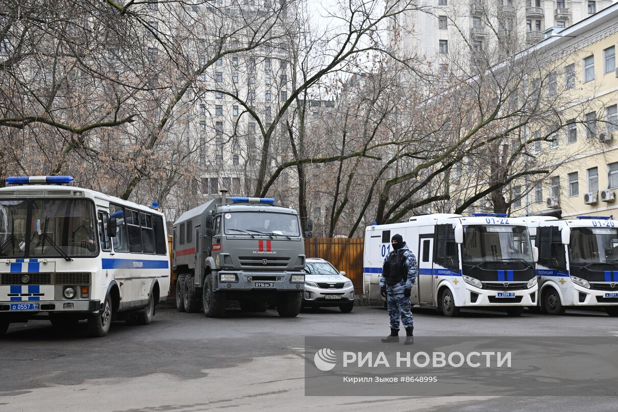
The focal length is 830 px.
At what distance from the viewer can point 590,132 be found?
28771mm

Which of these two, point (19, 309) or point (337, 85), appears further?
point (337, 85)

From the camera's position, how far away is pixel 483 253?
21704 mm

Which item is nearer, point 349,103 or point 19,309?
point 19,309

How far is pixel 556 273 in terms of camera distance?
76.8 ft

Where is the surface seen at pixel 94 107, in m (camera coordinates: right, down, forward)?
(-6.40, -2.94, 24.86)

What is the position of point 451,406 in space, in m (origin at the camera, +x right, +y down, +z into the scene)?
(1.35, 1.89, 7.85)

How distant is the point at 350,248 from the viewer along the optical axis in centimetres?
3262

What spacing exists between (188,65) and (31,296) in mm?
4770

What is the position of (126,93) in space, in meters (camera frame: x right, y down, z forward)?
(-3.42, -2.10, 15.58)

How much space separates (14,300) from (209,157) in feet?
98.4

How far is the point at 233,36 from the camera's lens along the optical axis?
2591 cm

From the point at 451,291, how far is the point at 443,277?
507 millimetres

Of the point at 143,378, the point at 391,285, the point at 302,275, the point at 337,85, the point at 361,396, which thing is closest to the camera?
the point at 361,396

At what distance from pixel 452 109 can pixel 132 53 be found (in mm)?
19392

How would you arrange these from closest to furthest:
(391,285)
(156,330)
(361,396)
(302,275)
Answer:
(361,396) → (391,285) → (156,330) → (302,275)

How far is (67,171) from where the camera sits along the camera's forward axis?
27498mm

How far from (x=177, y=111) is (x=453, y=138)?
1009 cm

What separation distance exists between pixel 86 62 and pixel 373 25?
1536cm

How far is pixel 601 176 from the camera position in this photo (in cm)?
4747

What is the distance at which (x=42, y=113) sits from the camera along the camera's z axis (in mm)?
16048

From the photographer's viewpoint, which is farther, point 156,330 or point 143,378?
point 156,330

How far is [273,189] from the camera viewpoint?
4606 cm
